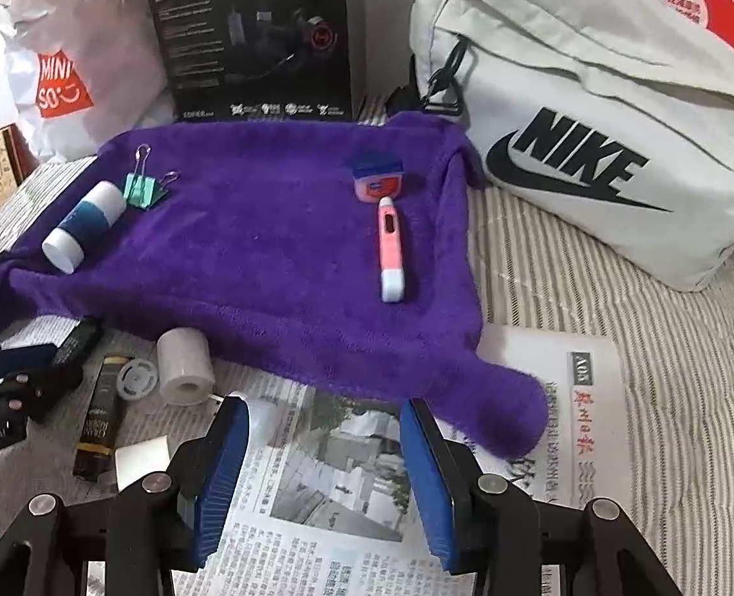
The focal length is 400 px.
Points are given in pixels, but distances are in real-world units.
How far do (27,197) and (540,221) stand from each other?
55.7 cm

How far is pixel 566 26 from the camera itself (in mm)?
216

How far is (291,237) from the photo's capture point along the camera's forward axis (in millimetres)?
265

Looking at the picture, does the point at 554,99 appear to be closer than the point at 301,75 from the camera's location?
Yes

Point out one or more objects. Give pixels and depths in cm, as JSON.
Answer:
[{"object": "grey Nike bag", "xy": [606, 127], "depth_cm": 20.9}, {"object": "black headset box", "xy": [252, 17], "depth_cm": 30.1}]

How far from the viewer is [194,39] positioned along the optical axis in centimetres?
31.9

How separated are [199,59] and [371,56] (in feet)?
0.647

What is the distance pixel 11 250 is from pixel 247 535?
273mm

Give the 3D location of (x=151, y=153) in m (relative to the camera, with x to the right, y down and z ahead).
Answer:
(-0.209, -0.145, 0.331)

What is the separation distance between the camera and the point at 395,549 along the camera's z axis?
0.147 meters

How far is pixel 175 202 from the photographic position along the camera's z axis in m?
0.296

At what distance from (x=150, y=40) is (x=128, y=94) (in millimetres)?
67

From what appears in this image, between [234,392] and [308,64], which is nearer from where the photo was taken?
[234,392]

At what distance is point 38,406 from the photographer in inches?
5.97

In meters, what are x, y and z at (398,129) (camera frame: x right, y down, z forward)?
(0.028, -0.137, 0.303)

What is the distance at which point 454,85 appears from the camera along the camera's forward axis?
0.852 feet

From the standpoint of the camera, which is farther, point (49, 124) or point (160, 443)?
point (49, 124)

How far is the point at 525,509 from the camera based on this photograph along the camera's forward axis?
0.217ft
